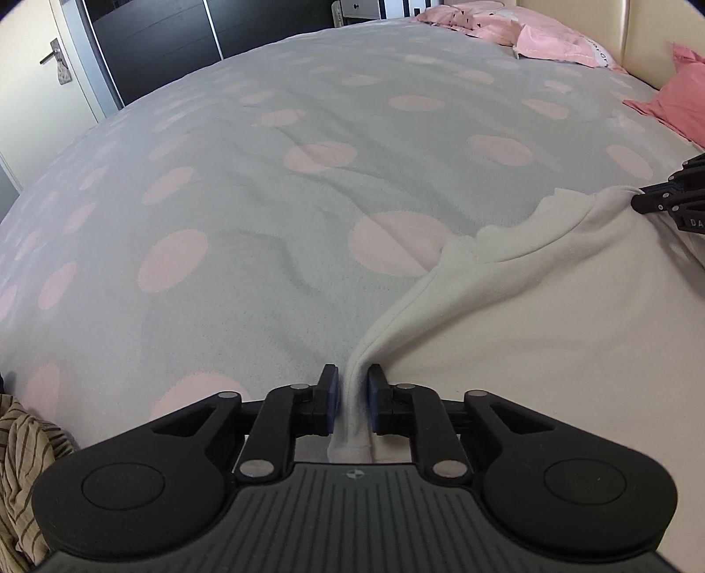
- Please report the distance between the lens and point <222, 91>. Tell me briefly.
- 56.8 cm, roughly.
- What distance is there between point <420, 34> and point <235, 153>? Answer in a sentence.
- I'd say 79.6 cm.
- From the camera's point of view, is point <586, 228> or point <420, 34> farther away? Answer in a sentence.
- Point <420, 34> is more distant.
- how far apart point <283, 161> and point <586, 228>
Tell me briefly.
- Roughly 28.5 cm in a straight line.
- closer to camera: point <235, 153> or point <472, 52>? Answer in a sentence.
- That would be point <235, 153>.
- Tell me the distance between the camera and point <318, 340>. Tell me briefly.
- Around 18.6 cm.
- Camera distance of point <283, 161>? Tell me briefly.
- Looks like 31.7 cm.
